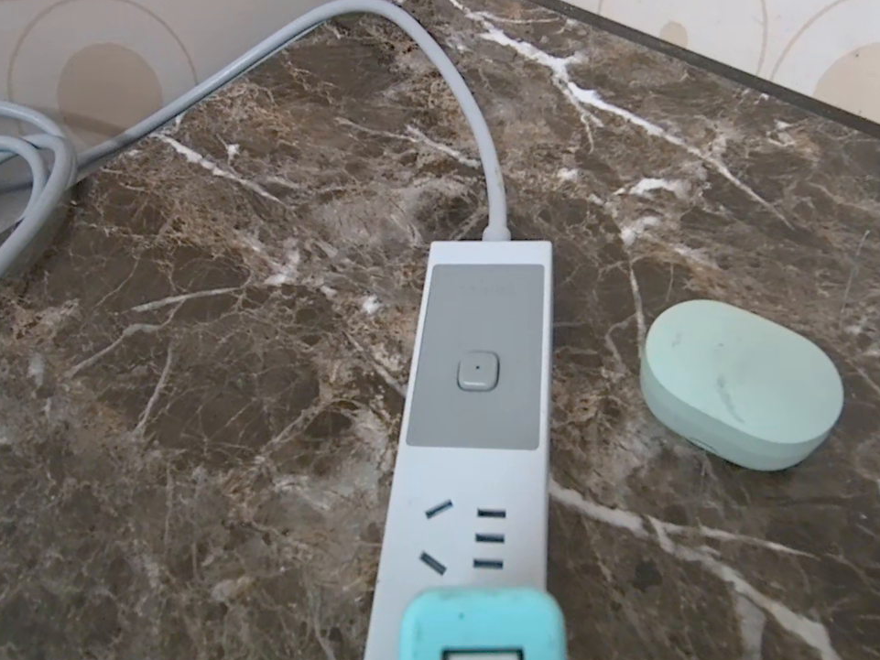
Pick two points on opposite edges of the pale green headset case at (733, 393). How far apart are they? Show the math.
True span ≈ 4.4 cm
Edges: (705, 450), (770, 320)
Span in pixels = √((770 - 705)² + (450 - 320)²) = 145 px
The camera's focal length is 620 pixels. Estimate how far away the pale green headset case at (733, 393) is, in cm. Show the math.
Distance from the camera = focal length · true span / span in pixels = 620 · 4.4 / 145 = 18.8 cm
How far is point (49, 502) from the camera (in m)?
0.21
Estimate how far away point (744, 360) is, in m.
0.19
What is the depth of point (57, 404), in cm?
23.3
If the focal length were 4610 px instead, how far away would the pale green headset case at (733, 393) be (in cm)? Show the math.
Distance from the camera = focal length · true span / span in pixels = 4610 · 4.4 / 145 = 139.9 cm
